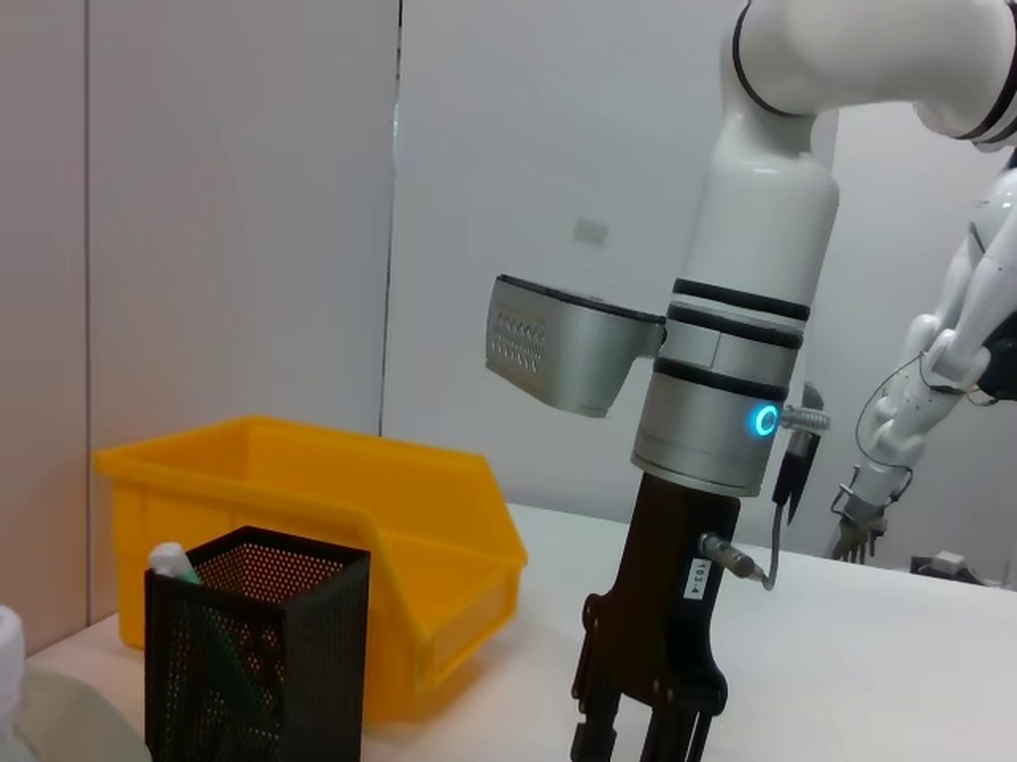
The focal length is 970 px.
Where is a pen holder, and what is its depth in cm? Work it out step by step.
Pixel: (256, 650)
Edges: (145, 644), (364, 644)
Apparent size = 364 - 145 = 219 px
Actual size ≈ 9.6 cm
Distance = focal length * actual size / apparent size = 970 * 9.6 / 219 = 42.5 cm
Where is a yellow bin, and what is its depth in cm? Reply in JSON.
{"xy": [410, 504], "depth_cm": 61.9}
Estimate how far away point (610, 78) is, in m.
0.857
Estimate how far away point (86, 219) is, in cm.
55.6
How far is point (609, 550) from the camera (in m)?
0.807
